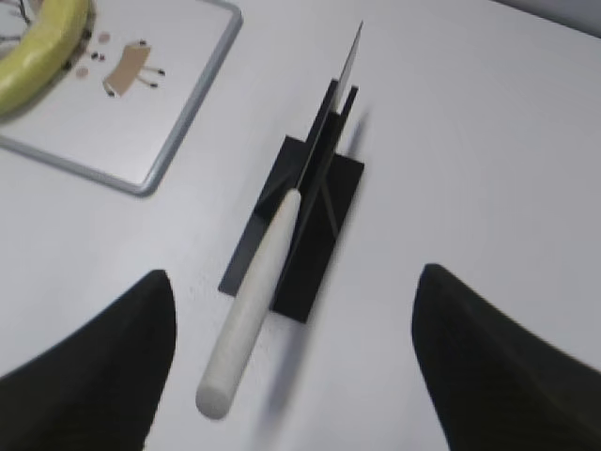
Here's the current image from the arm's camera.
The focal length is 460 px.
Prompt: Before grasping the banana, should you move the gripper right?
Response: nope

Prompt: Is it an upward or downward move in the gripper's image to point at the banana?
Response: up

Prompt: In gripper-forward terms, how far away is the banana from the tips?
Response: 340 mm

